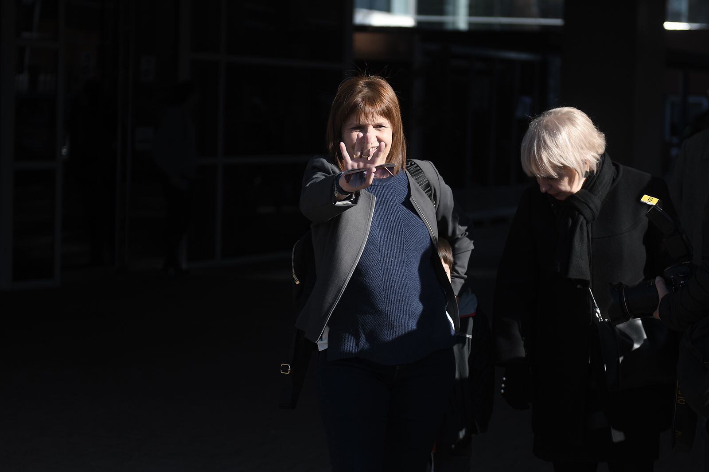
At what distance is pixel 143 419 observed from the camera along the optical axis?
1135 cm

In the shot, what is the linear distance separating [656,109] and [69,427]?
8891 mm

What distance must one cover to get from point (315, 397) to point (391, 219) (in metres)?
6.37

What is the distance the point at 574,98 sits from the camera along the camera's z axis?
18.1 meters

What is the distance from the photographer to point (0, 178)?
746 inches

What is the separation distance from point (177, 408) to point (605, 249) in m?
5.28

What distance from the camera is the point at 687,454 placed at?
1071cm

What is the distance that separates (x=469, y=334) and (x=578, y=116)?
86cm

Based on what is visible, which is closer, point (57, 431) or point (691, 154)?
point (691, 154)

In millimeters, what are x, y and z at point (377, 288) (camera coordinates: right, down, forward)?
(69, 157, 6219)

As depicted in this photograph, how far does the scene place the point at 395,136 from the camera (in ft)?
21.3

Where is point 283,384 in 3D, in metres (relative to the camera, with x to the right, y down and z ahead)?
(-0.23, 0.47, 6.64)

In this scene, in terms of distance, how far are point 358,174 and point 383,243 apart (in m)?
0.47

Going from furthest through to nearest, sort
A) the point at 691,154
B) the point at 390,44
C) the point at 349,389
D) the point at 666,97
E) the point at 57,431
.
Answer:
the point at 666,97
the point at 390,44
the point at 57,431
the point at 691,154
the point at 349,389

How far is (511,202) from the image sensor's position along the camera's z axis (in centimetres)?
3869

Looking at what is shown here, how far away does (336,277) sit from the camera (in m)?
6.17

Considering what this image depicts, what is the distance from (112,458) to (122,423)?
1.22 m

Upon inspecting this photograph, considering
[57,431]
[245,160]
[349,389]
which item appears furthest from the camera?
[245,160]

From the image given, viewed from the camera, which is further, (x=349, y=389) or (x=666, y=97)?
(x=666, y=97)

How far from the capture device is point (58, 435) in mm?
10648

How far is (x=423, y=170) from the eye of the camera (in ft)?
21.9

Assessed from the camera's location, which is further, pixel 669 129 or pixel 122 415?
pixel 669 129

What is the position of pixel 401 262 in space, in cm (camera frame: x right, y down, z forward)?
(14, 8, 629)
